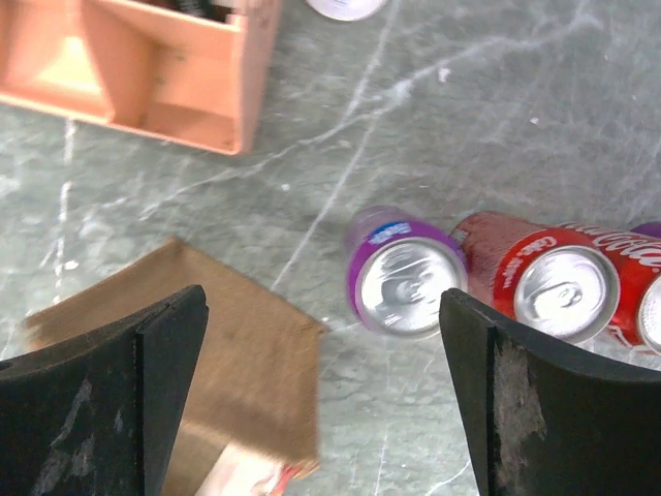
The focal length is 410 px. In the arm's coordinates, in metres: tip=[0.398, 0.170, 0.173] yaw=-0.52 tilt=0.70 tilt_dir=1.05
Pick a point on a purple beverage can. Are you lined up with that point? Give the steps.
Purple beverage can: pixel (403, 284)
Going straight down, the gripper lands at: (333, 227)
Gap right in the picture ≈ 0.036 m
Gap up in the picture ≈ -0.012 m
Picture right, in the arm's axes = (cos(yaw), sin(yaw)) = (cos(-0.52), sin(-0.52)) = (0.868, -0.497)
Picture up, in the arm's axes = (-sin(yaw), cos(yaw)) = (0.497, 0.868)
Move = gap right × picture right + gap up × picture up = 0.036 × (0.868, -0.497) + (-0.012) × (0.497, 0.868) = (0.025, -0.028) m
New position = tip + move = (0.398, 0.170) + (0.025, -0.028) = (0.423, 0.142) m
Distance to move = √(0.025² + (-0.028)²) = 0.038 m
Lined up (within 0.02 m)? 0.038 ≥ 0.02, so no
